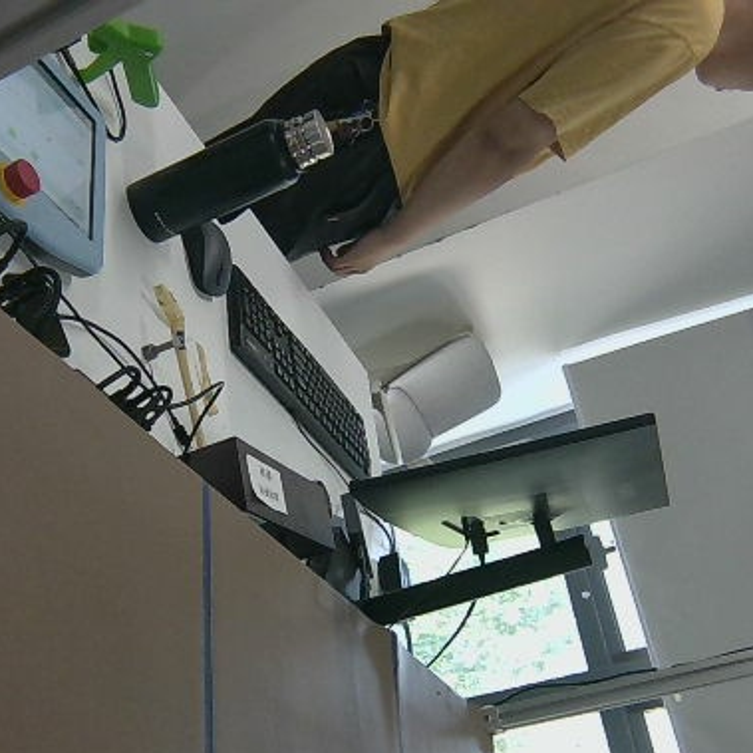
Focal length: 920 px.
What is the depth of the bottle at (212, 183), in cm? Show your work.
Physical size: about 22.8 cm
Edges: (138, 220), (327, 127)
Size in the image = sqrt((327 - 138)^2 + (220 - 127)^2) = 211 px
Depth = focal length * physical size / size in the image = 920 * 22.8 / 211 = 99.4 cm
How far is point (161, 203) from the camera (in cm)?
100.6
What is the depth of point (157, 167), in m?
1.127
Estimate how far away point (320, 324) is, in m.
1.587
